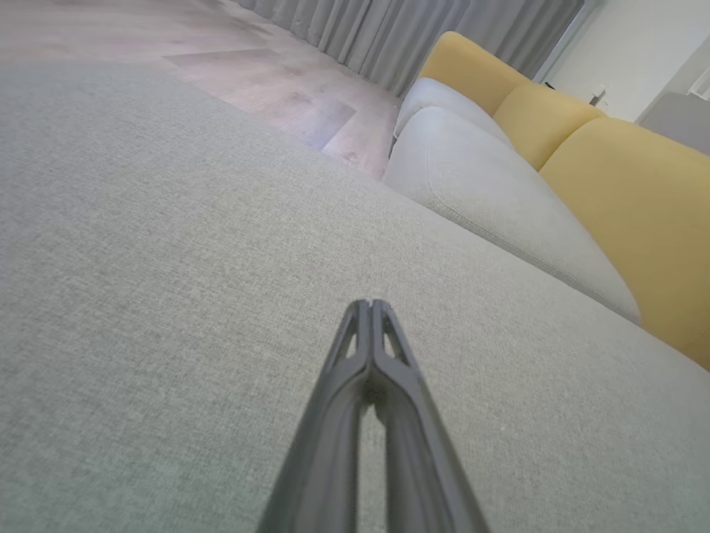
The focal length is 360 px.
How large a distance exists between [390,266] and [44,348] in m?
0.207

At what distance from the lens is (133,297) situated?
6.69 inches

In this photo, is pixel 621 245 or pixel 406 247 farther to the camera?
pixel 621 245

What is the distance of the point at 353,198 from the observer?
0.348 meters

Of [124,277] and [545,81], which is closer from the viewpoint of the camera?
[124,277]

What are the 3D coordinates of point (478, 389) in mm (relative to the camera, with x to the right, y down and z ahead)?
(78, 77, 221)

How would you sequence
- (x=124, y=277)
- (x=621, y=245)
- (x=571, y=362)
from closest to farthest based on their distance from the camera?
(x=124, y=277)
(x=571, y=362)
(x=621, y=245)

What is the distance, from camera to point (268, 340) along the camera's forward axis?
0.183 metres

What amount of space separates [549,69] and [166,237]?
3588 millimetres

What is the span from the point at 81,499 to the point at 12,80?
0.311 m

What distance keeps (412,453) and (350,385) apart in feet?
0.063

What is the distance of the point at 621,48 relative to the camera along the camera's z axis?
1999 mm

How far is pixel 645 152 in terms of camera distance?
1.022 m

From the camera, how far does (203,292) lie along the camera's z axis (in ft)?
0.616

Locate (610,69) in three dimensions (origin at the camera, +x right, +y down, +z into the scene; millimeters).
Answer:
(1468, -1137, 2016)

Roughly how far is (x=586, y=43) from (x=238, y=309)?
129.03 inches

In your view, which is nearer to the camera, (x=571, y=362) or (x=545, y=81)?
(x=571, y=362)

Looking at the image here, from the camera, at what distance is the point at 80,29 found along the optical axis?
4.307ft

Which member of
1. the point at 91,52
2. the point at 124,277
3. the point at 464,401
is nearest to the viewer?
the point at 124,277

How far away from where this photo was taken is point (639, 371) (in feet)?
1.123

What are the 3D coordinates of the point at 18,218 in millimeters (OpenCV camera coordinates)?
(-163, -24, 175)

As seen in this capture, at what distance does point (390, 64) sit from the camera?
10.905 ft

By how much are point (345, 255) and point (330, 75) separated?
2.810 meters
